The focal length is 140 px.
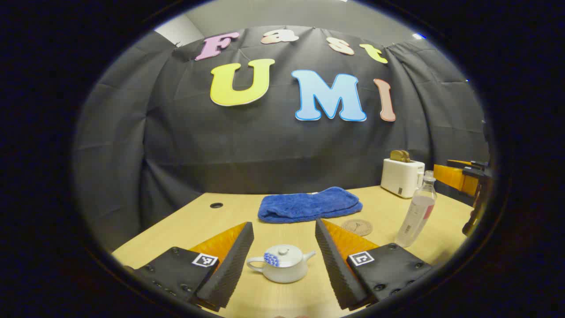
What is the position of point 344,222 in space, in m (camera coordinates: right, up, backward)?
(0.190, -0.208, -0.367)

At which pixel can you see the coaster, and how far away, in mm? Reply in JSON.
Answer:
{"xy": [357, 227], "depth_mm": 324}

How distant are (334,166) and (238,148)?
1.523 feet

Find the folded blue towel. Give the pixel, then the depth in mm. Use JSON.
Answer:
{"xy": [309, 203], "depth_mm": 471}

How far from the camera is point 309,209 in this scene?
17.41 inches

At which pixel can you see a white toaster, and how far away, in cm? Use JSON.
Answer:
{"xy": [401, 176], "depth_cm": 43.6}

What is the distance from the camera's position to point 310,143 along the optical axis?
0.630 metres

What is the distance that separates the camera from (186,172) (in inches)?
24.07

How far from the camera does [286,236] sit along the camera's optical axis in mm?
338

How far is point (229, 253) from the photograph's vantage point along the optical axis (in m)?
0.076

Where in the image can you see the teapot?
(280, 263)

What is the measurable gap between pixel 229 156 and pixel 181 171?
29.8 cm

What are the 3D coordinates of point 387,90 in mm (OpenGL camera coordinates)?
(621, 486, -551)

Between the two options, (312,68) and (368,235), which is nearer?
(368,235)

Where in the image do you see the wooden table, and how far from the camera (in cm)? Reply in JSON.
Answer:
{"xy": [176, 225], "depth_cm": 32.6}

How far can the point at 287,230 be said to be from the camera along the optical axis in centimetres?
36.5

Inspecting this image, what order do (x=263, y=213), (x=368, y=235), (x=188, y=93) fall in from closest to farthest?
(x=368, y=235)
(x=263, y=213)
(x=188, y=93)

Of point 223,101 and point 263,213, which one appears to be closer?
point 263,213

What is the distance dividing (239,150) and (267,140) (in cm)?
13.6

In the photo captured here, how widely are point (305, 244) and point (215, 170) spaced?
54.0 cm

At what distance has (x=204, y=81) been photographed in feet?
1.834

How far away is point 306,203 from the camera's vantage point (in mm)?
473
